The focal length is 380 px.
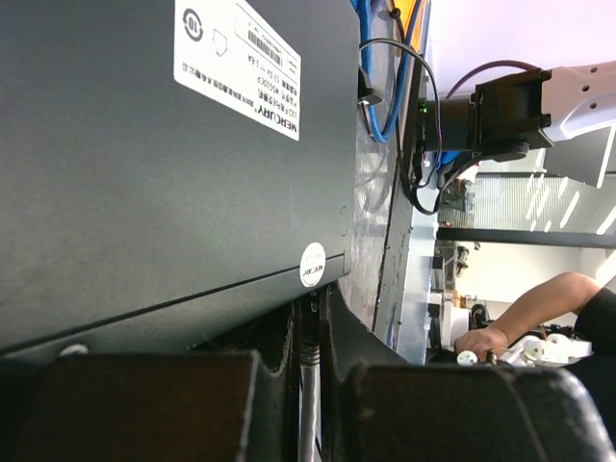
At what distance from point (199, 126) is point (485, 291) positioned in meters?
4.045

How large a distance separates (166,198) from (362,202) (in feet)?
0.711

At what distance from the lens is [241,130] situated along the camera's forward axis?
7.3 cm

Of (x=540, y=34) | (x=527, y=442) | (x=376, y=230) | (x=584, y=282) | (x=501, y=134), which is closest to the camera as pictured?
(x=527, y=442)

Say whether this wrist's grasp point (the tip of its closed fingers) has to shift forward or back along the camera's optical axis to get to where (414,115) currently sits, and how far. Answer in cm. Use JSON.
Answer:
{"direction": "forward", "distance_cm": 28.7}

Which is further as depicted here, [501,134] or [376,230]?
[501,134]

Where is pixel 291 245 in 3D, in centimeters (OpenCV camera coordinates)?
(-0.6, 0.3, 9.6)

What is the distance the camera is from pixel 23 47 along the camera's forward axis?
0.128 feet

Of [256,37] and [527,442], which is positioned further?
[256,37]

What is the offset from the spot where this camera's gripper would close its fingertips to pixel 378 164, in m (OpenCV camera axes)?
(0.055, -0.075, 0.159)

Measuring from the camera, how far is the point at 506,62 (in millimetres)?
491

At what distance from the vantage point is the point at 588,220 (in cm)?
354.0

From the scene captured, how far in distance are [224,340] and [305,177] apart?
4.6 centimetres

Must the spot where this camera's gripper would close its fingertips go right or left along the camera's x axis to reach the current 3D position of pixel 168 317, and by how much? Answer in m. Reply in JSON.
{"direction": "left", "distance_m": 0.022}

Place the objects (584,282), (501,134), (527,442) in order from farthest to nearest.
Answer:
(584,282) > (501,134) > (527,442)

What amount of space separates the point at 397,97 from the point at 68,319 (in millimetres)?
352

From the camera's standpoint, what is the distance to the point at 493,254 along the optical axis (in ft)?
12.510

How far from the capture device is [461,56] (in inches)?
28.25

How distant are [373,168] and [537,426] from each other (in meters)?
0.274

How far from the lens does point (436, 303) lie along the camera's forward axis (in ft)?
2.750

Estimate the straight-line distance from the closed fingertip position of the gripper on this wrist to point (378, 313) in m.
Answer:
0.201

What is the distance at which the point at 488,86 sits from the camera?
416 millimetres

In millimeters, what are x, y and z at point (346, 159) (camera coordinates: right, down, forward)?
(11, -24, 126)

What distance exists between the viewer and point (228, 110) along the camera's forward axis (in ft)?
0.228

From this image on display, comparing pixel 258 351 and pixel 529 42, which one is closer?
pixel 258 351

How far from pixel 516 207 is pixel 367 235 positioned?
4086 millimetres

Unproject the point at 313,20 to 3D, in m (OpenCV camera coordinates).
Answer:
(0.000, -0.055, 0.097)
